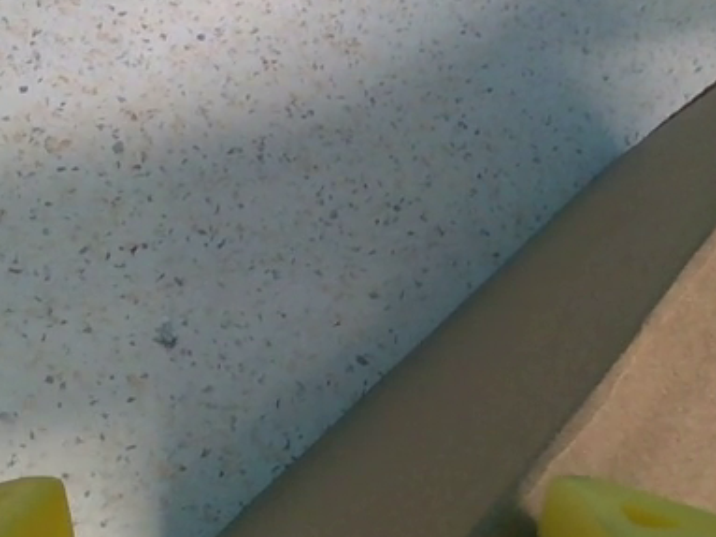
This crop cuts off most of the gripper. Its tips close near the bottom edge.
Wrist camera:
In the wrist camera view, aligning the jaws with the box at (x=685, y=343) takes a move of 7 cm to the right and 0 cm up.
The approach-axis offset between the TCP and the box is 4 cm.
